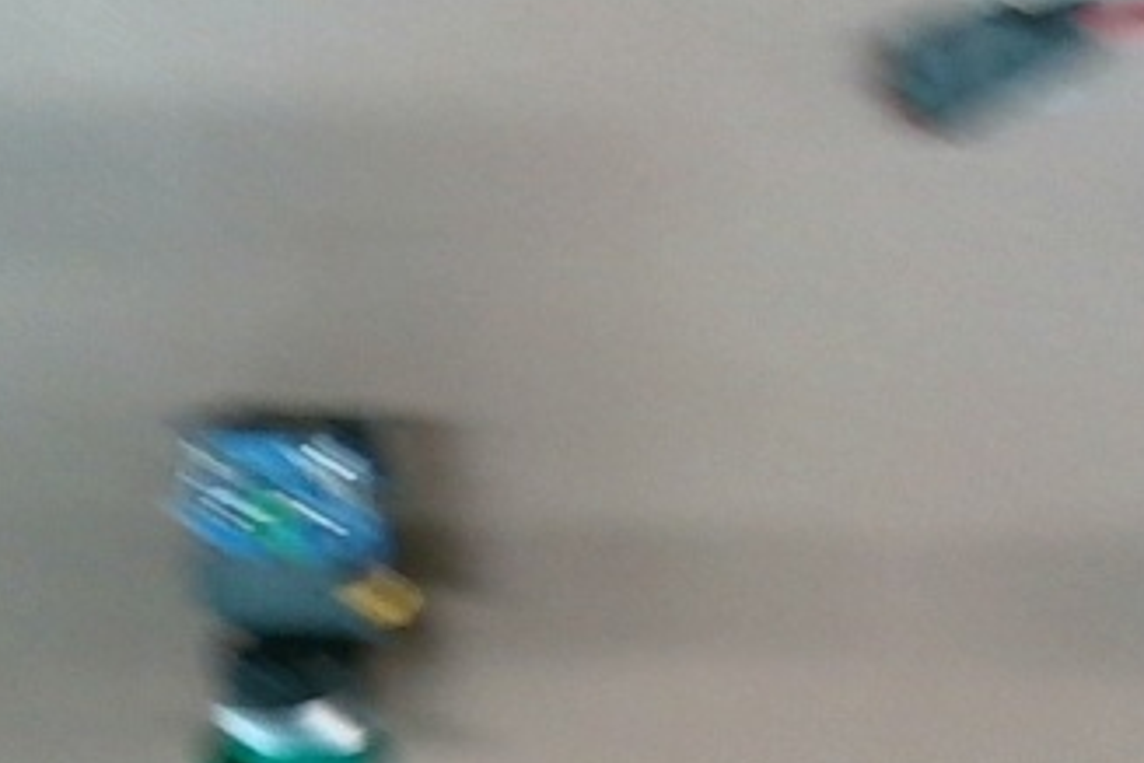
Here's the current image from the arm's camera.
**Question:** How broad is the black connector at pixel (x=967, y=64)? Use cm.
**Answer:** 1.9 cm

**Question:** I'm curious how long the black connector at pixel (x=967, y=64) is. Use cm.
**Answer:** 4.1 cm

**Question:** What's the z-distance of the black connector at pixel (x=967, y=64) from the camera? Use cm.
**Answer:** 25.6 cm

